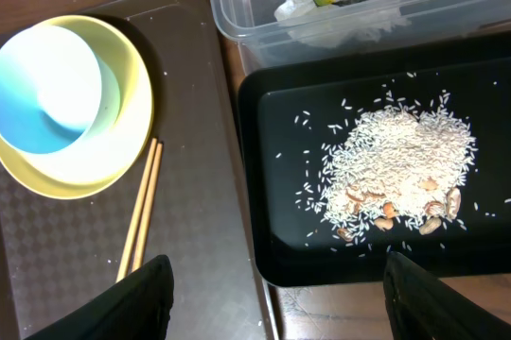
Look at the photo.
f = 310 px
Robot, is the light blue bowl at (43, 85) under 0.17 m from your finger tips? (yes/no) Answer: no
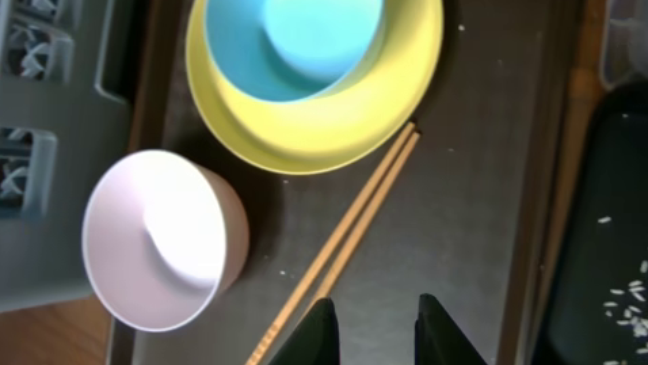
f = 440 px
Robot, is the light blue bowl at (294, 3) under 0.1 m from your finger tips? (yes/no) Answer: no
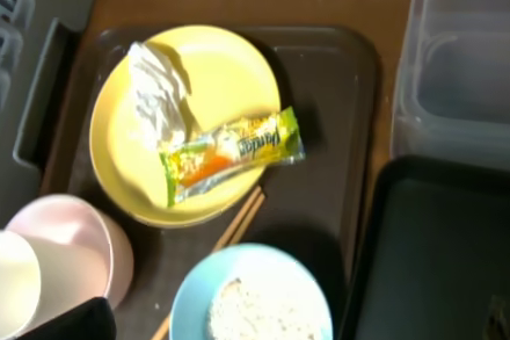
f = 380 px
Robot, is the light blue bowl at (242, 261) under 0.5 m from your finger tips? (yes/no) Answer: yes
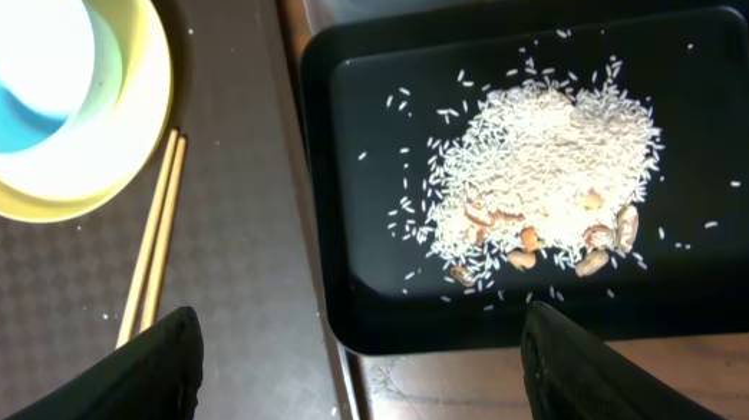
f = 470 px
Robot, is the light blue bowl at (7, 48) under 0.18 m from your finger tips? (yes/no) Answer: no
